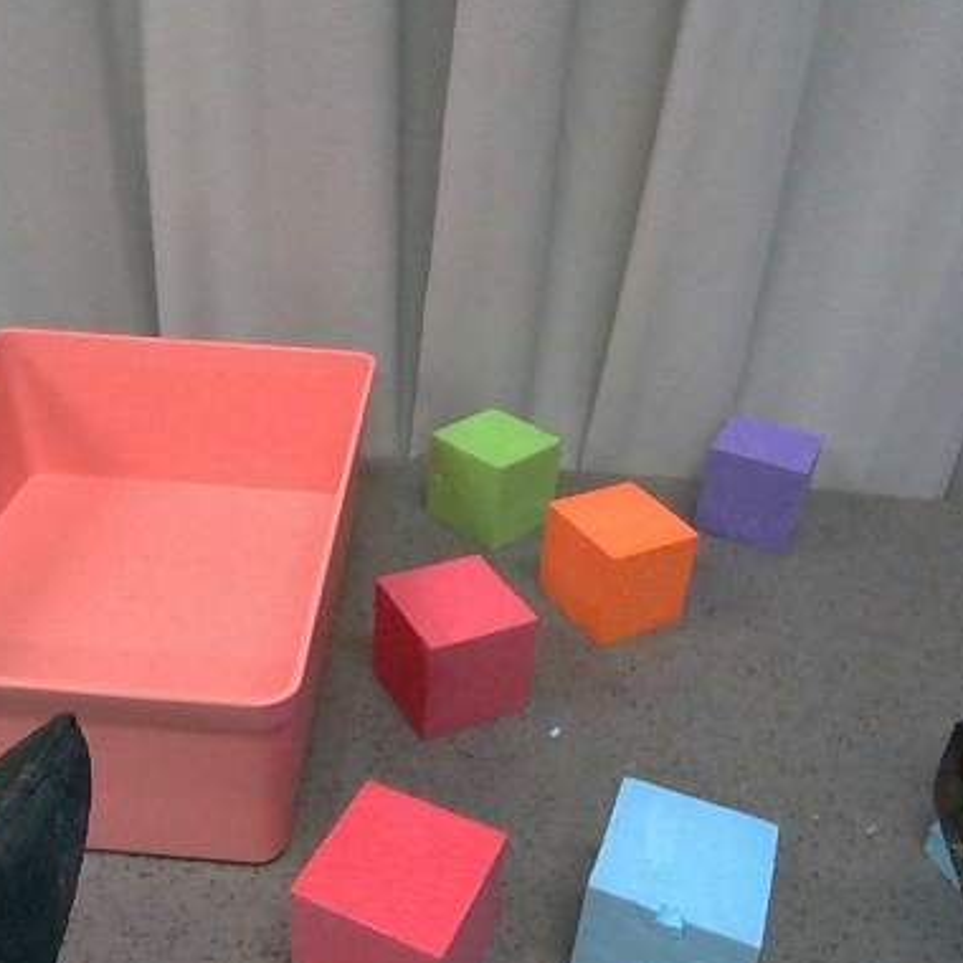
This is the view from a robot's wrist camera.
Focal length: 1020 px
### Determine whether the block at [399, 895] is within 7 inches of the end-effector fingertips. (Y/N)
N

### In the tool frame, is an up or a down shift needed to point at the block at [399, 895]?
down

